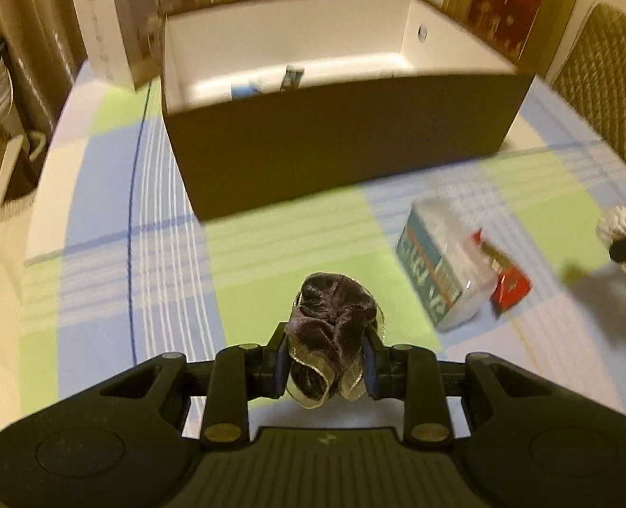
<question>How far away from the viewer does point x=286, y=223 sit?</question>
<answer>about 30.2cm</answer>
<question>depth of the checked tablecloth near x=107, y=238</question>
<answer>about 28.7cm</answer>
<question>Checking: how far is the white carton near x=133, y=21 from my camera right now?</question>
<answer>about 33.4cm</answer>
